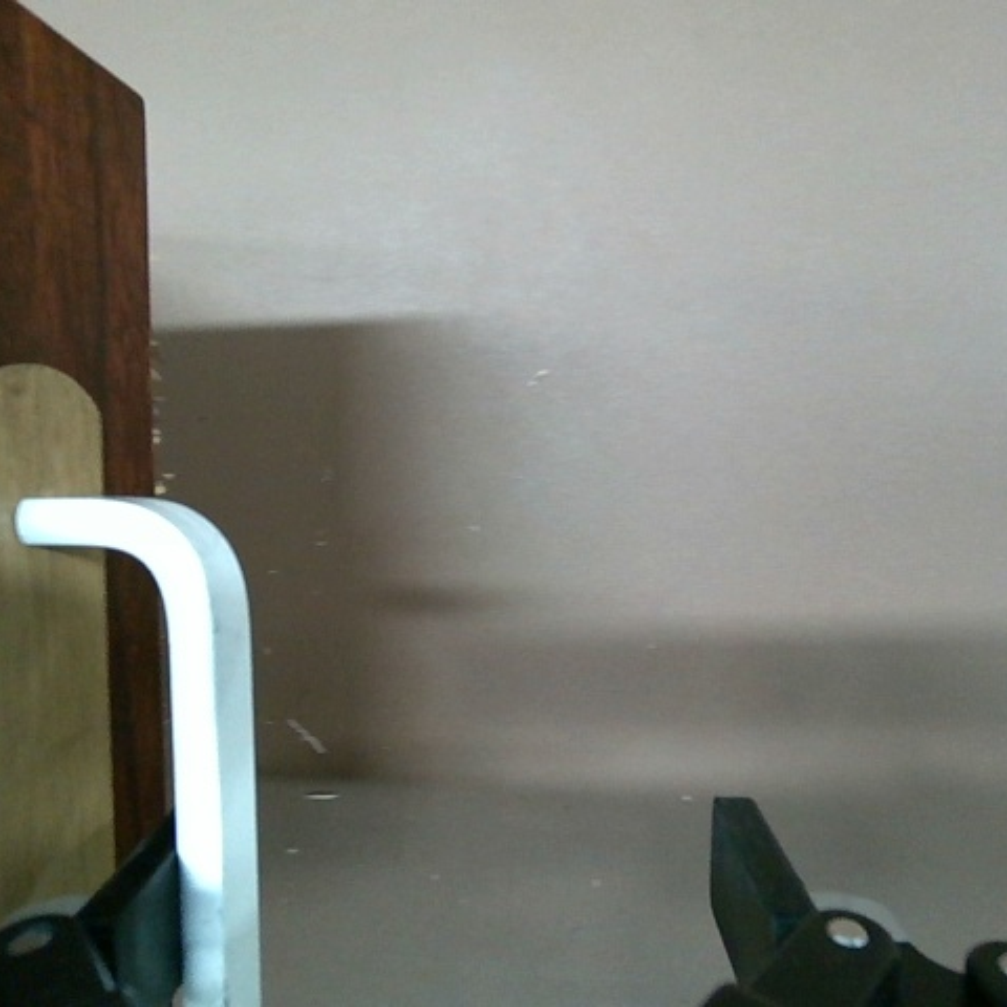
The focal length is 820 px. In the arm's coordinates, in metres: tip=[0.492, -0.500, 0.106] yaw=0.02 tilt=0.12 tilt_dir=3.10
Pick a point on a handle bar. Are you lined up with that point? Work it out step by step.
Handle bar: at (202, 693)
Going straight down, the gripper lands at: (539, 667)
Offset right in the picture ≈ -0.031 m
Offset up in the picture ≈ 0.040 m (measured in the arm's xy plane; from this camera angle, the point appears below the landing spot)
Picture right, in the arm's axes = (cos(yaw), sin(yaw)) = (cos(0.02), sin(0.02)) = (1.000, 0.020)
Picture up, in the arm's axes = (-sin(yaw), cos(yaw)) = (-0.020, 1.000)
Move = offset right × picture right + offset up × picture up = -0.031 × (1.000, 0.020) + 0.040 × (-0.020, 1.000) = (-0.032, 0.039) m
Goal = tip + move = (0.492, -0.500) + (-0.032, 0.039) = (0.460, -0.461) m
Length of the move = √((-0.032)² + 0.039²) = 0.050 m
Lined up (within 0.02 m)? 0.050 ≥ 0.02, so no
